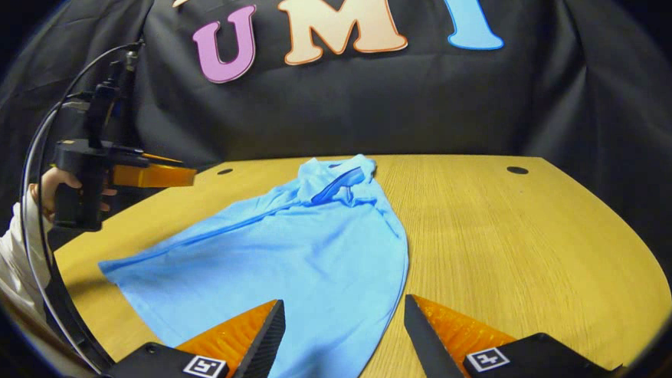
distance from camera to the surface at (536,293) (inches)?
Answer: 5.7
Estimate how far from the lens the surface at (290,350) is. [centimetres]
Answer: 14.7
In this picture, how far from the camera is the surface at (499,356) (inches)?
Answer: 2.1
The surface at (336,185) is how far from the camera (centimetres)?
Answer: 41.5
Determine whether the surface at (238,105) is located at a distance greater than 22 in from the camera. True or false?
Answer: True
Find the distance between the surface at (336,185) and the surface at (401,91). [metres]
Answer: 0.398
